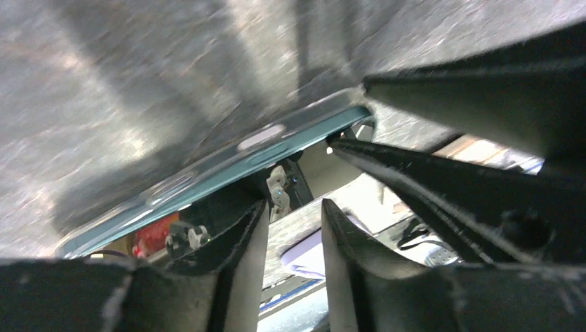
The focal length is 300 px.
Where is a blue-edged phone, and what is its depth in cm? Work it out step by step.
Position in the image: (294, 133)
Edges: (59, 247), (352, 105)
Apparent size = √((352 - 59)² + (247 - 105)²) = 326 px
Real size ≈ 13.8 cm
Distance from the camera = focal length × real size / apparent size = 300 × 13.8 / 326 = 12.7 cm
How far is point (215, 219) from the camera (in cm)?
14.3
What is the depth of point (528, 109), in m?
0.09
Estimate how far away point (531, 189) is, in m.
0.07
